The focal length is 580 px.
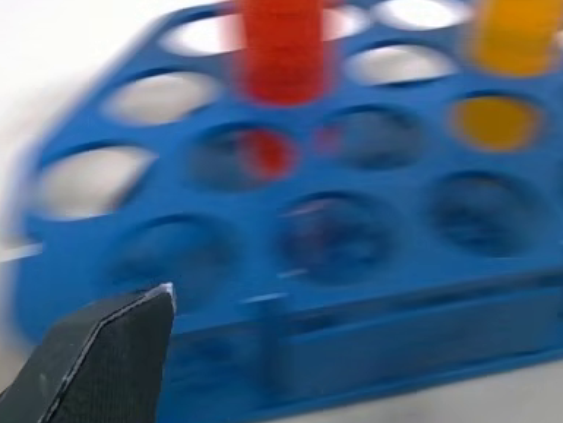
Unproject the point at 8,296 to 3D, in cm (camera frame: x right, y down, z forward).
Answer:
(-5.6, 1.8, 12.1)

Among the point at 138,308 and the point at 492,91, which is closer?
the point at 138,308

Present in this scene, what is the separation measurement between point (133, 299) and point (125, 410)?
0.054ft

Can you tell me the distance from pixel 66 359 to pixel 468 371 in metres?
0.11

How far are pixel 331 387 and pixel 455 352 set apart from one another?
33 millimetres

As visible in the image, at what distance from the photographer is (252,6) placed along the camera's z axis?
0.15 m

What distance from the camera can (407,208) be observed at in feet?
0.44

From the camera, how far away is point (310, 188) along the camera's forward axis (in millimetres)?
141

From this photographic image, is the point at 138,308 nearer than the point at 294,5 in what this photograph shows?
Yes

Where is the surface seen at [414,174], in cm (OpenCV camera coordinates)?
(3.3, -0.9, 14.3)

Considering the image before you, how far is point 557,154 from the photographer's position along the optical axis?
0.485ft

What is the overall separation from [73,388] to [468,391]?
112 mm

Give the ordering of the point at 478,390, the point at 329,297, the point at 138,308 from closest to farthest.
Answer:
the point at 138,308 < the point at 329,297 < the point at 478,390

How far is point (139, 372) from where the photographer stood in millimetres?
84

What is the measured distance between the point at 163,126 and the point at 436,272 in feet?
0.28

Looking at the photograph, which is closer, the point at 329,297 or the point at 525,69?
the point at 329,297

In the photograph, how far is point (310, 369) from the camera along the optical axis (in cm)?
13.6

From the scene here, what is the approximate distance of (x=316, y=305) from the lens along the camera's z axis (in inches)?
4.50

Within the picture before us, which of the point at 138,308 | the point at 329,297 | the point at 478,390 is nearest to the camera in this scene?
the point at 138,308

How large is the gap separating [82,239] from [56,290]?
15 millimetres

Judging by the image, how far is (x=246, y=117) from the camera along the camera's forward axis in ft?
0.53

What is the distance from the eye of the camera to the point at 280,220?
134 millimetres

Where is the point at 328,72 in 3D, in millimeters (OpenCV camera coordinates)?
(13, -39, 165)
